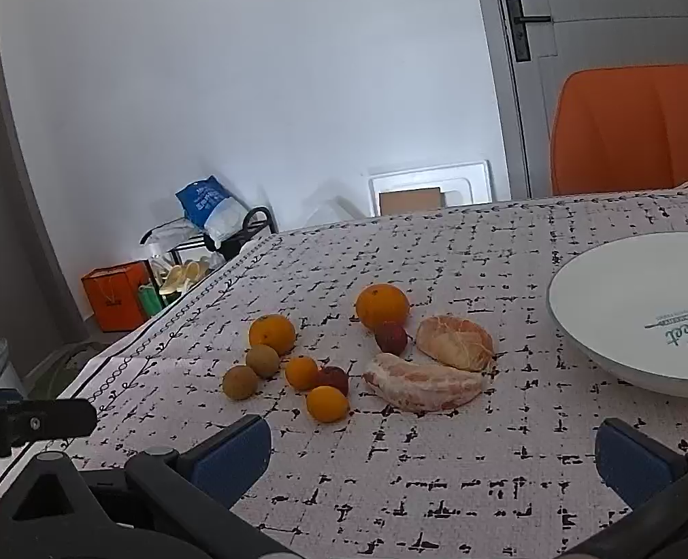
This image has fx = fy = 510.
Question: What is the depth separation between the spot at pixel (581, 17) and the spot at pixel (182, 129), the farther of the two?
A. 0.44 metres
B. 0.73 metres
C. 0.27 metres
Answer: B.

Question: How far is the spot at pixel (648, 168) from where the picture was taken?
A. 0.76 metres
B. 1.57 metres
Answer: A.

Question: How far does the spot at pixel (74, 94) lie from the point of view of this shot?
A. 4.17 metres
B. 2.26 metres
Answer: B.

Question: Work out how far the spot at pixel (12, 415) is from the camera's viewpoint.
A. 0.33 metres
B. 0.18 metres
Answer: B.

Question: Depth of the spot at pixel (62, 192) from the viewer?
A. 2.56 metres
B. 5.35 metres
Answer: A.

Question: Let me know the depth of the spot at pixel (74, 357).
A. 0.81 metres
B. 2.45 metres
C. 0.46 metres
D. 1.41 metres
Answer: B.

